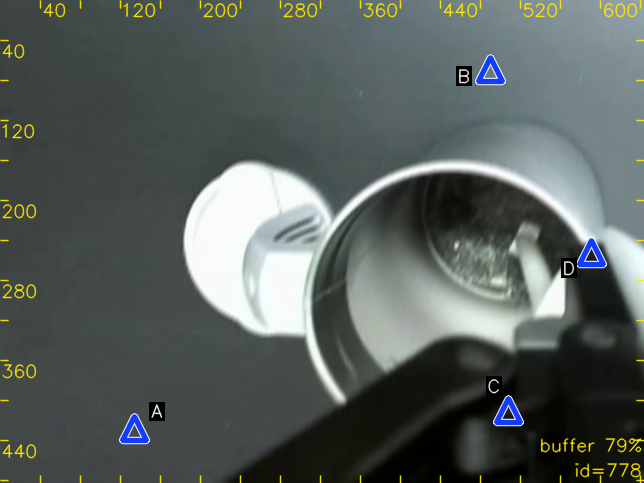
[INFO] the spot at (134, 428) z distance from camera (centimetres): 55.6
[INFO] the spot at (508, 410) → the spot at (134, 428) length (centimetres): 46.8
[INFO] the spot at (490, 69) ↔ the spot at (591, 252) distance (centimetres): 31.0
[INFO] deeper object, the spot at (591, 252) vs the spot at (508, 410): spot at (591, 252)
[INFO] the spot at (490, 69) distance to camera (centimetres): 45.1
